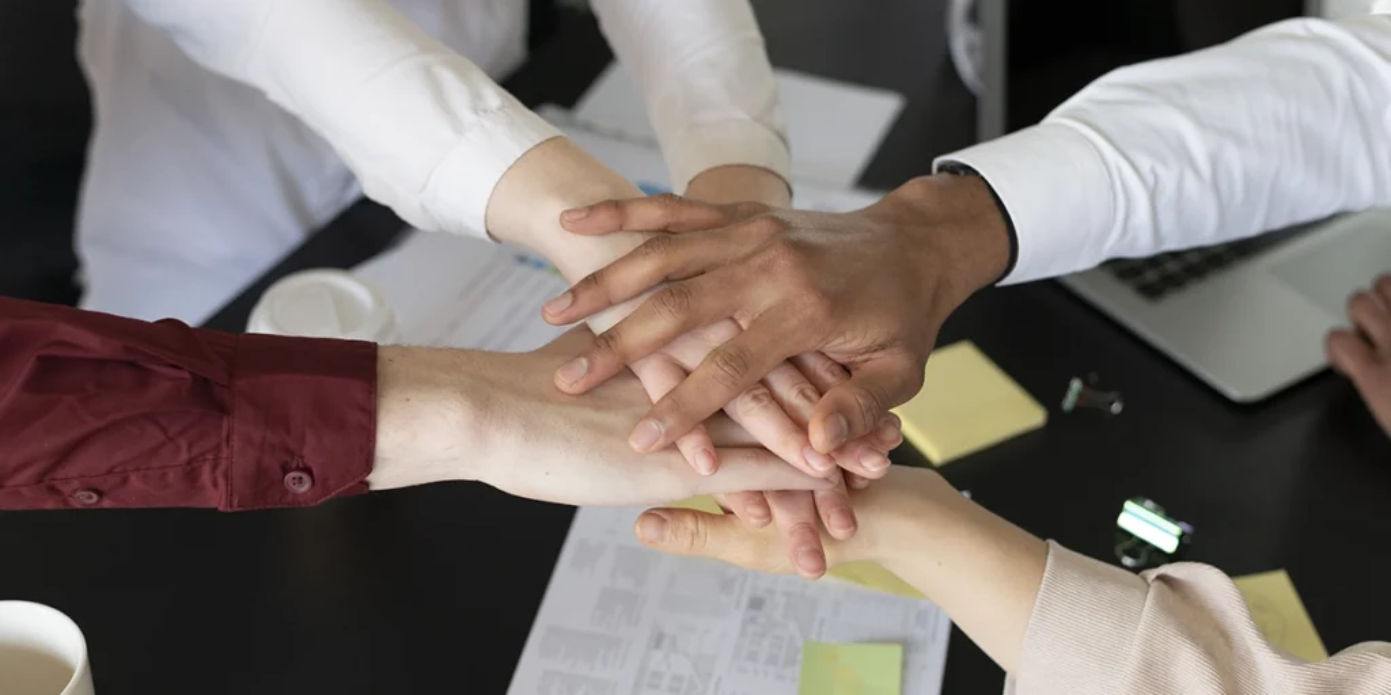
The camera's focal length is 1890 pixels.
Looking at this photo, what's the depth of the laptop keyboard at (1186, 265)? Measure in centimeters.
I'd estimate 126.9 cm.
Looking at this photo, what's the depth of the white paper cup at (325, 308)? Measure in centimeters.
I'd estimate 111.8 cm.
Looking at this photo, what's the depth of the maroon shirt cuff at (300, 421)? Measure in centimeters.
I'd estimate 94.9 cm.
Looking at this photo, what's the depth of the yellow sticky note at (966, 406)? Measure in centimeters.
I'd estimate 116.2 cm.
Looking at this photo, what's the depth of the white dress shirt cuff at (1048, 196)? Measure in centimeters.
I'd estimate 112.3 cm.
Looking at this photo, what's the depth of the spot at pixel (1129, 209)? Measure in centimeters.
I'd estimate 113.8 cm.
